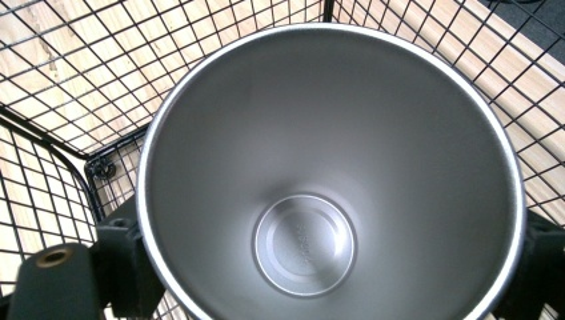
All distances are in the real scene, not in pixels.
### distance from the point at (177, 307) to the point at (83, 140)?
Approx. 137 mm.

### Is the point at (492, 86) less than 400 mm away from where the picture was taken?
Yep.

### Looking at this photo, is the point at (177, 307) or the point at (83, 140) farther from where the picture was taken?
The point at (83, 140).

